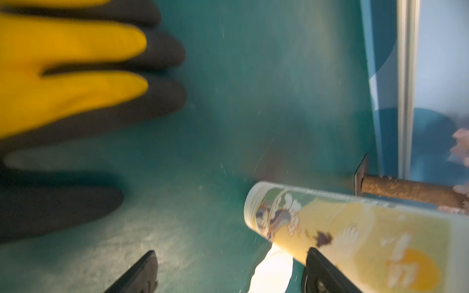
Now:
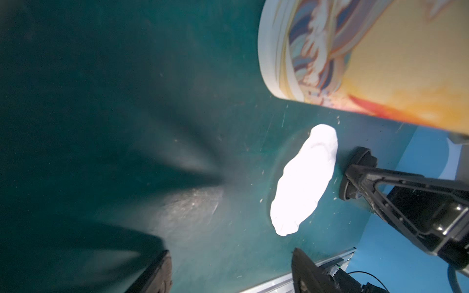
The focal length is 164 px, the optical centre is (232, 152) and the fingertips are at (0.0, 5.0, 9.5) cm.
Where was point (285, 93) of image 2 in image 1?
[255, 226]
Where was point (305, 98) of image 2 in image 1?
[261, 233]
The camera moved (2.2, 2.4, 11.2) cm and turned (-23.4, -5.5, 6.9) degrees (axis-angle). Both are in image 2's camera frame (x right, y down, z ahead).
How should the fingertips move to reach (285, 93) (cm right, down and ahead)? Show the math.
In image 1: (255, 226)
Lens distortion: small, but non-square pixels can throw off triangulation
Depth by eye ≈ 9.5 cm
Right of the camera ≈ 3.1 cm
Down from the camera ≈ -3.2 cm
From the fingertips = (right, down, depth) − fingertips = (3.1, -3.2, 9.5) − (0.0, 5.0, 9.5) = (3.1, -8.2, 0.0) cm
Would closing now pinch that exact spot? no
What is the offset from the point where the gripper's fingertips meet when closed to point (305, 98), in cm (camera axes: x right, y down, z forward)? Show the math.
In image 1: (261, 233)
Lens distortion: small, but non-square pixels can throw off triangulation
Depth by eye ≈ 8.6 cm
Right of the camera = (x − centre x) × depth / focal length = (305 − 232) × 8.6 / 164 = 3.8 cm
Down from the camera = (y − centre y) × depth / focal length = (98 − 152) × 8.6 / 164 = -2.8 cm
From the fingertips = (right, down, depth) − fingertips = (3.8, -2.8, 8.6) − (0.0, 5.0, 9.5) = (3.8, -7.8, -0.9) cm
Would closing now pinch that exact spot? no
